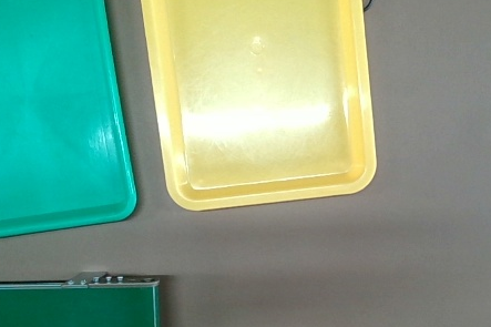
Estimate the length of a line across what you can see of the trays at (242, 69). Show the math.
Physical size ≈ 26.4 cm
Edge pixels: (152, 78), (367, 58)
Size in pixels = sqrt((367 - 152)^2 + (78 - 58)^2) = 216 px
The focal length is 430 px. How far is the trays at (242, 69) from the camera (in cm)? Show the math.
Depth = focal length * physical size / size in pixels = 430 * 26.4 / 216 = 52.6 cm
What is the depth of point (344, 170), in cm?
56.0
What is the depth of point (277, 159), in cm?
55.9
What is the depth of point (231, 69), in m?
0.546
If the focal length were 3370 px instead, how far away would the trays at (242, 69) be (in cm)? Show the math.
Depth = focal length * physical size / size in pixels = 3370 * 26.4 / 216 = 411.9 cm
